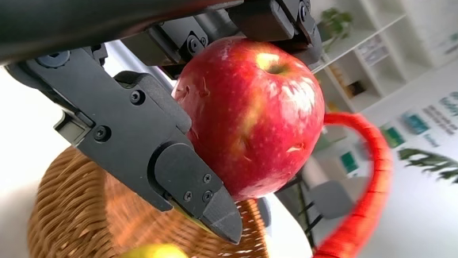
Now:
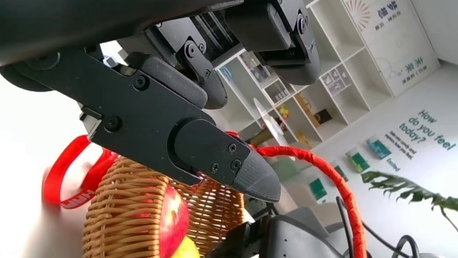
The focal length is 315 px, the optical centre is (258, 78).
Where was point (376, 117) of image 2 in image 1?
[415, 89]
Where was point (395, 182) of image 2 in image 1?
[436, 160]
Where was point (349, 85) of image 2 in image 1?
[385, 55]
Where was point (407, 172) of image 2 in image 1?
[447, 149]
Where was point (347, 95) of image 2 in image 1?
[383, 66]
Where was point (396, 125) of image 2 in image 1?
[436, 98]
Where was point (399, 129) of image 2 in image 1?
[440, 103]
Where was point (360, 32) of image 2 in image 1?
out of view
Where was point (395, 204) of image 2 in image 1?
[435, 184]
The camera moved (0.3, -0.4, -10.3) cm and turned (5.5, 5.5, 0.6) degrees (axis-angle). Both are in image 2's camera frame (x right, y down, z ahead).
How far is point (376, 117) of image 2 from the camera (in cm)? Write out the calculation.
In image 1: (415, 89)
Lens distortion: small
With the camera's turn undone = (415, 89) rotated by (-5.5, -5.5, -0.6) degrees = (380, 117)
Shift in x = 380 - 376 = 4 px, too small to triangulate
Depth: about 360.6 cm
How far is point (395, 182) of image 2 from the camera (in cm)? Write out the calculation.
In image 1: (436, 160)
Lens distortion: small
With the camera's turn undone = (436, 160) rotated by (-5.5, -5.5, -0.6) degrees = (403, 187)
Shift in x = 403 - 395 = 8 px, too small to triangulate
Depth: about 187.0 cm
